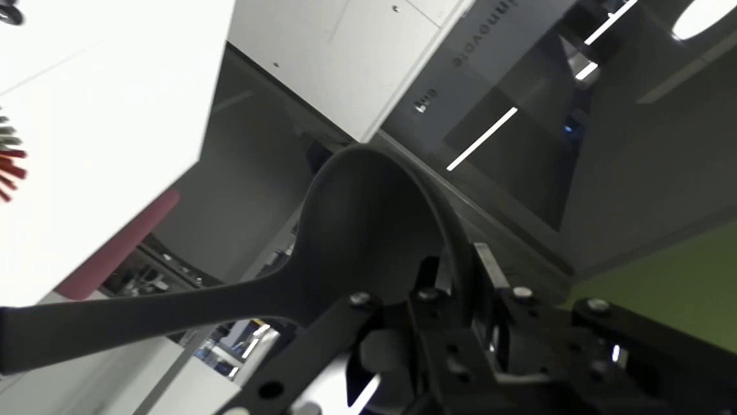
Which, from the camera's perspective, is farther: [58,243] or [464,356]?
[58,243]

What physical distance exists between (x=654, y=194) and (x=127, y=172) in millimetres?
2710

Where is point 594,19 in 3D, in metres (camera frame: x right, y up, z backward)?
(1.065, 0.883, -2.091)

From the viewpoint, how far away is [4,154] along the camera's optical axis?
1.000ft

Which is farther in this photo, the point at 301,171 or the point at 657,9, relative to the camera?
the point at 301,171

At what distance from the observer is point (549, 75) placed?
2.40 m

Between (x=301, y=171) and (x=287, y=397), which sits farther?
(x=301, y=171)

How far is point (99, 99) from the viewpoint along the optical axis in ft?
2.64

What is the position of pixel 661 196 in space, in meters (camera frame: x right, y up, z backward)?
(1.713, 0.066, -2.570)

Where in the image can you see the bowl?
(370, 216)

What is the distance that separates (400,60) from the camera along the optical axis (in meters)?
1.81

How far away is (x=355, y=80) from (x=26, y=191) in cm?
143.3

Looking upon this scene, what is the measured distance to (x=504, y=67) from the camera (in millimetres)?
2193

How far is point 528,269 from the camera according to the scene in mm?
3022

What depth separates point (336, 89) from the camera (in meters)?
2.09

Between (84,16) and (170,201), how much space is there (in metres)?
0.91

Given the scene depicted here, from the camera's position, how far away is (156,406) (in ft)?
7.53

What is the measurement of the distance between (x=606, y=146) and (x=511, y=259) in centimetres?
93.3
